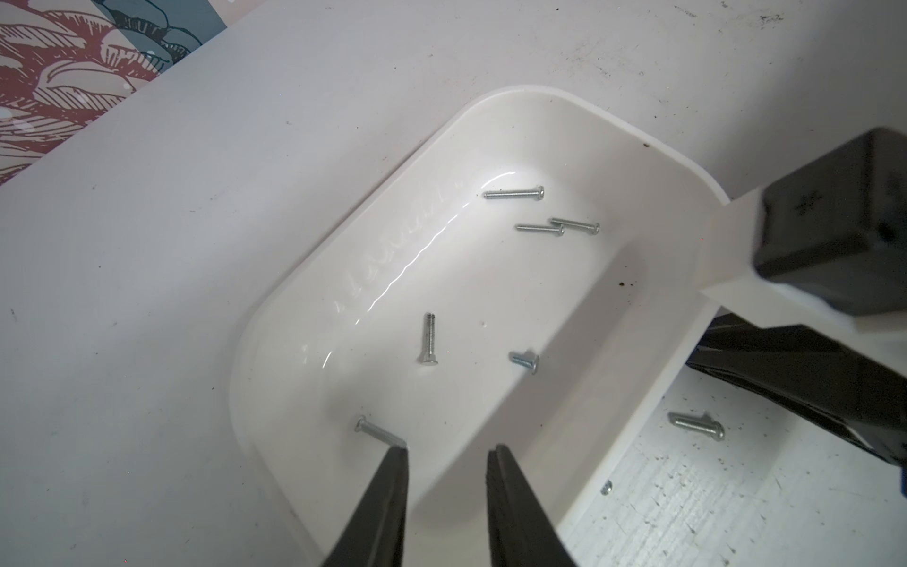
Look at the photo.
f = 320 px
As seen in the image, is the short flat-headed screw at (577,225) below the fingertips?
no
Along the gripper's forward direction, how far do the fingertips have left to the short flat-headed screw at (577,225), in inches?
around 6.2 in
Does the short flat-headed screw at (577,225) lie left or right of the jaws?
right
